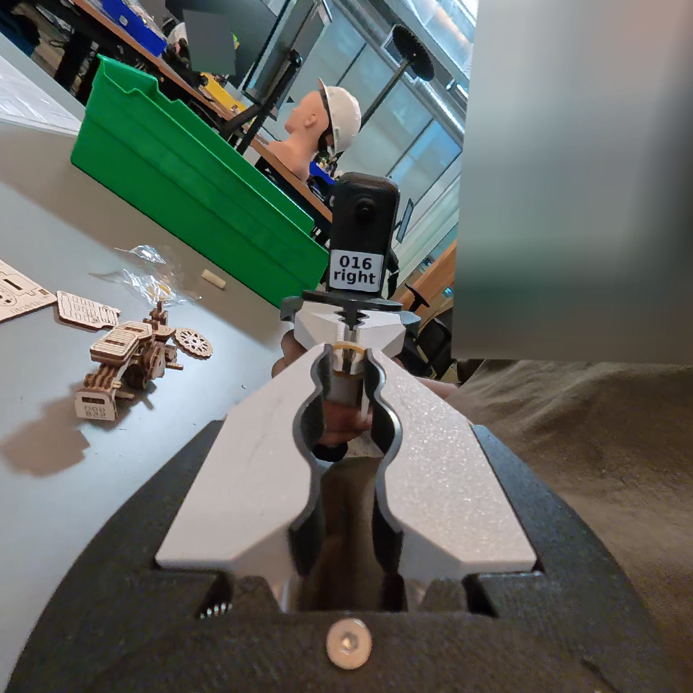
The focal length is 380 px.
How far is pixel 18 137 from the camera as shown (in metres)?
0.379

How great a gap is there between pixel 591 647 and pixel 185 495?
7.3cm

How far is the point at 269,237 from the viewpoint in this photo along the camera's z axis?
0.473 m

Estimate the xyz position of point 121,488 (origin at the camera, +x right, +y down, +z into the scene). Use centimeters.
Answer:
(-10.6, 6.9, 17.3)

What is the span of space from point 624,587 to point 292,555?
0.056 m

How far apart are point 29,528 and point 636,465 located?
0.802 ft

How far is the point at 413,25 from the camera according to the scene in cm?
477.4

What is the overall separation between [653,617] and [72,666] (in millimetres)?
154

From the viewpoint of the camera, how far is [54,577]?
130 millimetres

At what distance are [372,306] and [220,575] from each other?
20.9 cm

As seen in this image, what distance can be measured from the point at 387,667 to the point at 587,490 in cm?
15.5

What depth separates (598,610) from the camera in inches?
2.06

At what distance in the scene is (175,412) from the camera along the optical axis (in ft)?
0.778

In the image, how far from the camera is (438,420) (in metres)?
0.094

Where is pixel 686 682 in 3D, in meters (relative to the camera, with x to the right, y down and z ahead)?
(0.096, 0.095, 0.094)

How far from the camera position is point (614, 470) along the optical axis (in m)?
0.158

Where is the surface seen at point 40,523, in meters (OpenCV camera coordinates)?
(-0.117, 0.069, 0.140)

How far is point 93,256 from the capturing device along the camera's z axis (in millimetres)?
312
